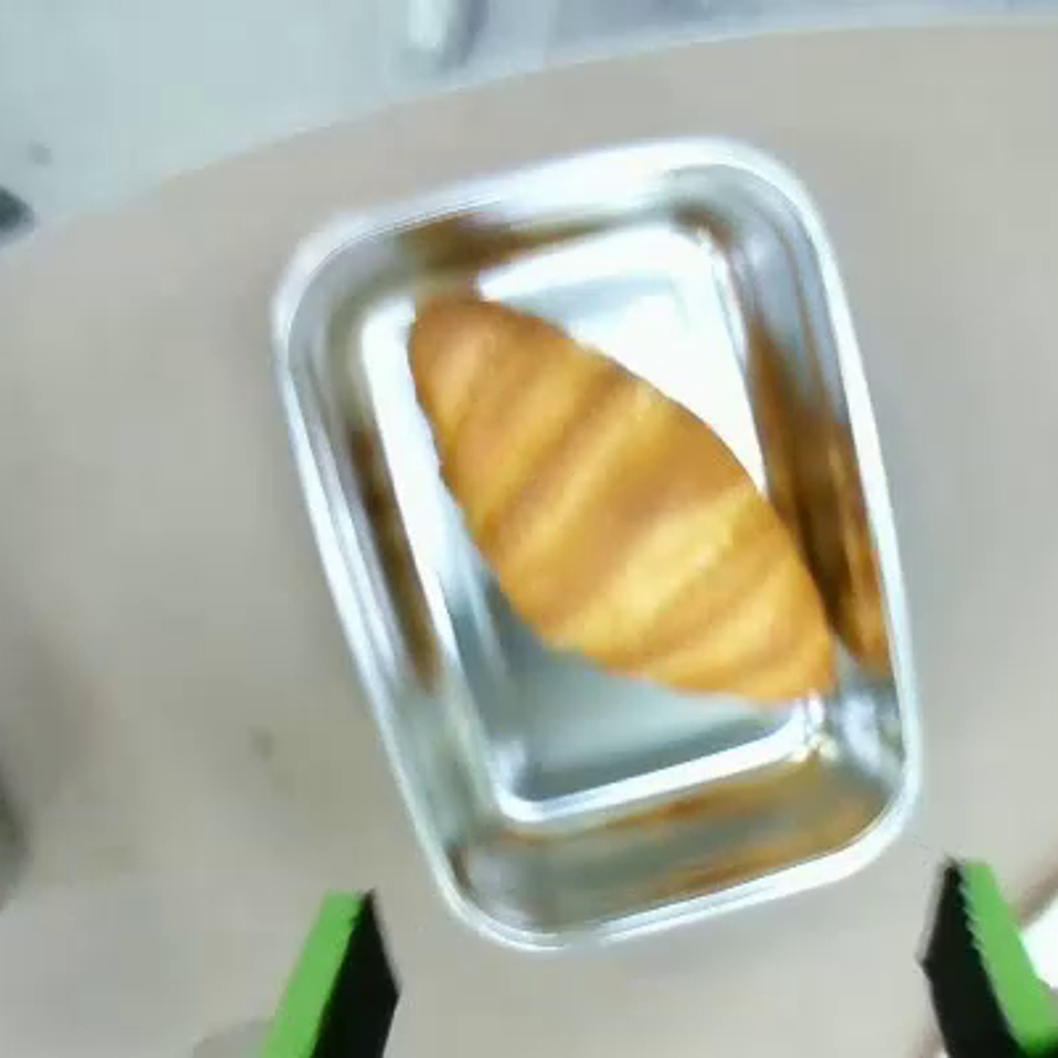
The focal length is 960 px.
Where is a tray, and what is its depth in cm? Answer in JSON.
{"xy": [588, 805], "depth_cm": 28.8}
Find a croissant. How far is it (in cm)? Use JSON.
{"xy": [633, 543], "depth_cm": 22.5}
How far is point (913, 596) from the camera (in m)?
0.29
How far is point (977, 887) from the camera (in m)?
0.12
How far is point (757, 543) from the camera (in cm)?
23.5
